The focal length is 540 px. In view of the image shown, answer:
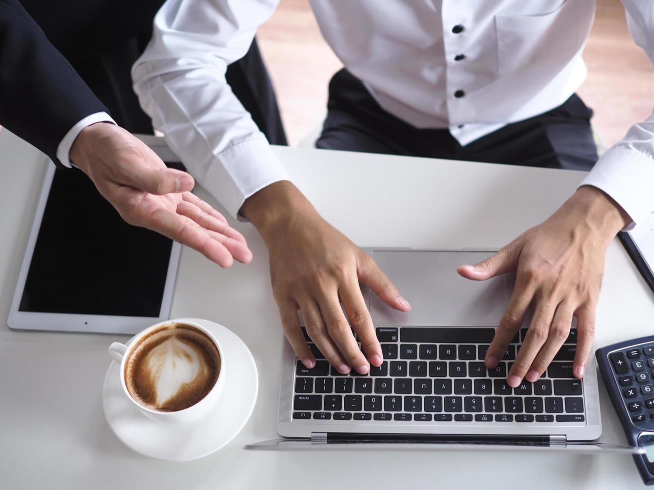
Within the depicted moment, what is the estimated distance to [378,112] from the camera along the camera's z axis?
1.22 metres

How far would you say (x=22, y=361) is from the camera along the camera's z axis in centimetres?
78

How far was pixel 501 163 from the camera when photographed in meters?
1.15

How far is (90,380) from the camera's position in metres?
0.76

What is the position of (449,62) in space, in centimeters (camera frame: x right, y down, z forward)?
(23, -35, 101)

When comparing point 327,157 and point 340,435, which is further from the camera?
point 327,157

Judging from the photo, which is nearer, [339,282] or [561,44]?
[339,282]

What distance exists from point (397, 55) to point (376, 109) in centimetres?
18

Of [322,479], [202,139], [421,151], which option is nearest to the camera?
[322,479]

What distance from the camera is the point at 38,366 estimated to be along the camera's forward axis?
0.77 m

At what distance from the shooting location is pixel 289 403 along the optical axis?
2.29ft

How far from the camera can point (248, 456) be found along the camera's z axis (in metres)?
0.70

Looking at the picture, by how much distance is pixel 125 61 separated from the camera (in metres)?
1.15

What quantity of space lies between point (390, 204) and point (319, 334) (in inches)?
10.2

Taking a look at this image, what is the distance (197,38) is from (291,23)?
138 cm

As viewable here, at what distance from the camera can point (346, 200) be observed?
0.87 metres

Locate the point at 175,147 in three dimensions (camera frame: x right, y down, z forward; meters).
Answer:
(-0.25, -0.16, 0.90)

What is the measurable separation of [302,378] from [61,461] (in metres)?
0.33

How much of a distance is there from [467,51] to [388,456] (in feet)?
2.39

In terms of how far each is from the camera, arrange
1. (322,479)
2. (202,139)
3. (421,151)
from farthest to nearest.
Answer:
(421,151)
(202,139)
(322,479)

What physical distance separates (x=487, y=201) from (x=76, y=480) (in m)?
0.70

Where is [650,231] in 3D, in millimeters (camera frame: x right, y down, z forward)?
(485, -21, 791)

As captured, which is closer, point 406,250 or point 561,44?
point 406,250
